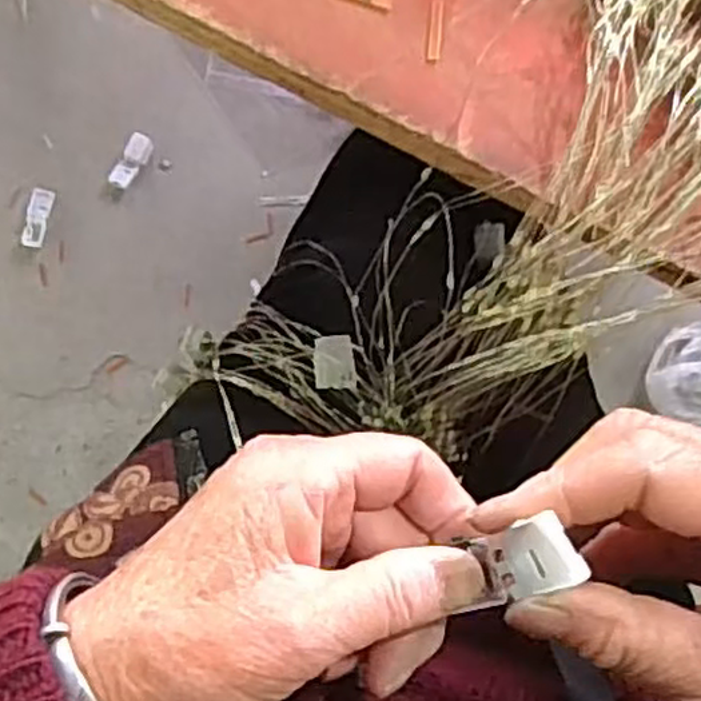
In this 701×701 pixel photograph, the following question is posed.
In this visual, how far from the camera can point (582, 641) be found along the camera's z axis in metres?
0.227

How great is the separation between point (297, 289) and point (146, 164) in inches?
16.61

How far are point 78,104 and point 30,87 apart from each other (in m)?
0.050

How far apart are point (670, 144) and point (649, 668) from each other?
15.7 centimetres

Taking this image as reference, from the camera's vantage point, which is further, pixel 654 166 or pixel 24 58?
pixel 24 58

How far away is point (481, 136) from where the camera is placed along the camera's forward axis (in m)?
0.306

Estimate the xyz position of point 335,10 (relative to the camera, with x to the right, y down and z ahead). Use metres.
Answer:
(-0.007, -0.107, 0.315)

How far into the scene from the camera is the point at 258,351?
1.560 ft

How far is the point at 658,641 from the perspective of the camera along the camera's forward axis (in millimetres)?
223

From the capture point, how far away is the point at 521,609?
22.9 centimetres

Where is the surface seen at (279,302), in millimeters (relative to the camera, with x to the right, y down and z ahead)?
(-42, -24, 518)

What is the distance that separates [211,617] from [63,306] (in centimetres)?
67.7

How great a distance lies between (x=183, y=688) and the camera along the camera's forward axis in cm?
20.0

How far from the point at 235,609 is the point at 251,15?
7.71 inches

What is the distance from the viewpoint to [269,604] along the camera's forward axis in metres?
0.209

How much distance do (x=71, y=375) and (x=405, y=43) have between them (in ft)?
1.900

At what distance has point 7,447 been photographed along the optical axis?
2.556 feet

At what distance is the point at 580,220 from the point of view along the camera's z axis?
11.90 inches

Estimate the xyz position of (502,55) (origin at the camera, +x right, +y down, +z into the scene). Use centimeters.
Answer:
(4.7, -9.3, 31.9)
